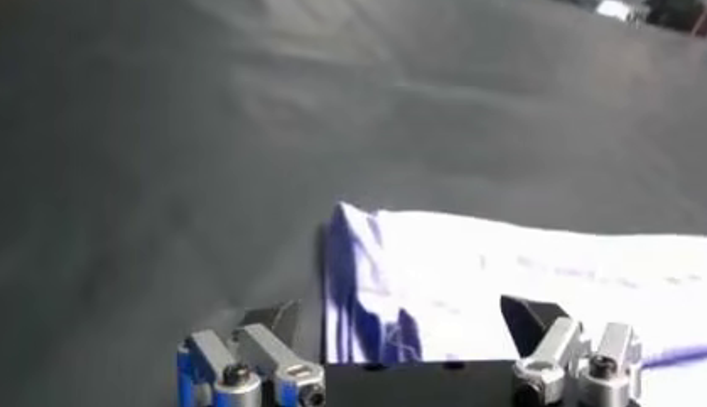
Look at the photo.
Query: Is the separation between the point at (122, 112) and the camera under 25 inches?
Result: yes
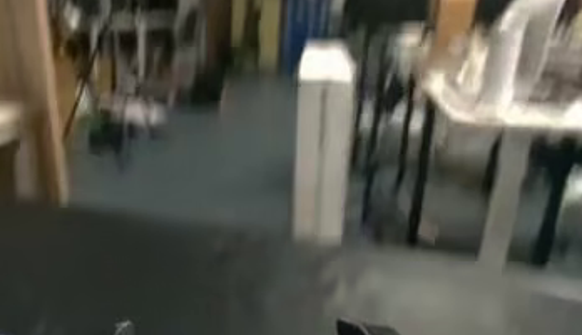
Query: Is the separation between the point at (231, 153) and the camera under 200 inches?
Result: yes
